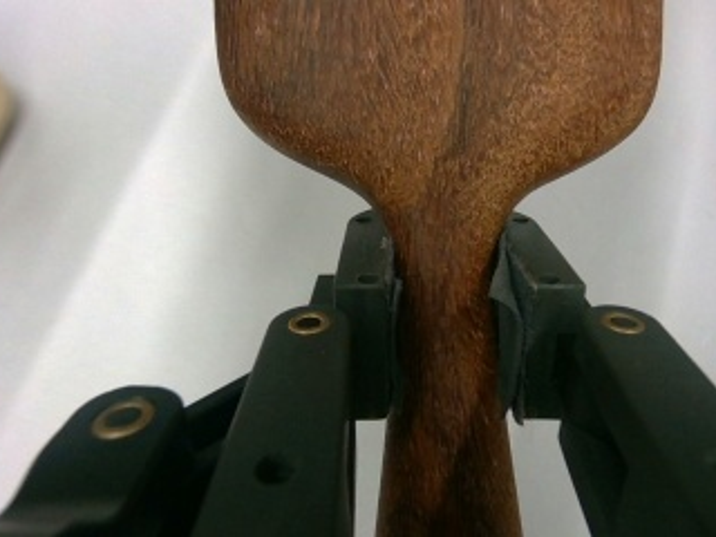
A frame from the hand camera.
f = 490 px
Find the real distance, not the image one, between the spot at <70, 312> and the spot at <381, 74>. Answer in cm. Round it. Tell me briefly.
15 centimetres
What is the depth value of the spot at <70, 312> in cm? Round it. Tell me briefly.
Its depth is about 17 centimetres.
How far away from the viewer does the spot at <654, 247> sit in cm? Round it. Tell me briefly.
It's 15 centimetres away.
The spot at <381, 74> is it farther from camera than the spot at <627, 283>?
Nope
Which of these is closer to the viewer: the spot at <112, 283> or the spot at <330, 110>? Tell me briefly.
the spot at <330, 110>
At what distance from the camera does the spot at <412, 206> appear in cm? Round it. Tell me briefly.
I'd say 8 centimetres.
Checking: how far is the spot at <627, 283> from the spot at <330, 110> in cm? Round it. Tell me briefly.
12 centimetres or so.
